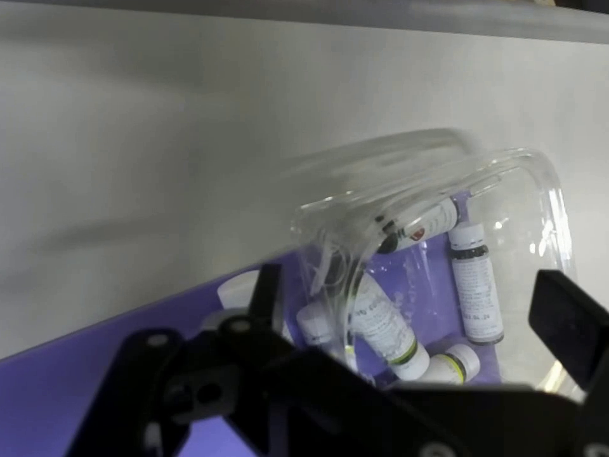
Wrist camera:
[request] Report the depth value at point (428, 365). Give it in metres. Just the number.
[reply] 0.269
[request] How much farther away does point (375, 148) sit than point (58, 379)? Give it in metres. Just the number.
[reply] 0.095
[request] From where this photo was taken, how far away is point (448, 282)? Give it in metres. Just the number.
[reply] 0.302
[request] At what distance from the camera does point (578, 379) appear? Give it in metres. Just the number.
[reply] 0.131
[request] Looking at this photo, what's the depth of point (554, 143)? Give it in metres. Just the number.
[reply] 0.388
